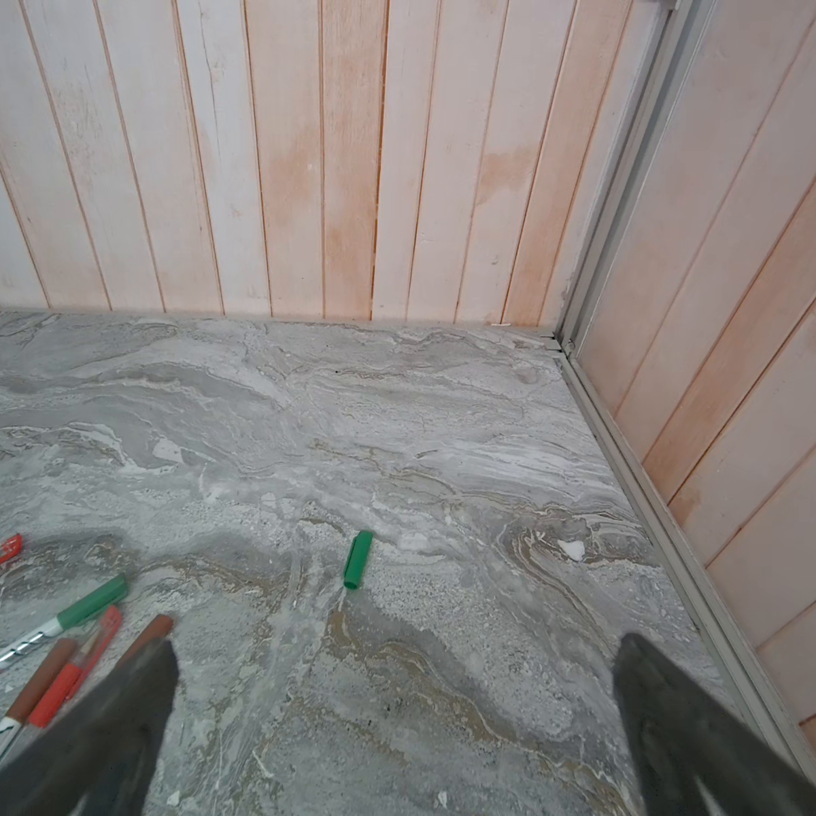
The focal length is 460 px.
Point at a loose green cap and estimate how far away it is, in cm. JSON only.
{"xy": [358, 559], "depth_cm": 34.4}
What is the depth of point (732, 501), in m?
0.383
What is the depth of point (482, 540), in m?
0.374
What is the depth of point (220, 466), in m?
0.412
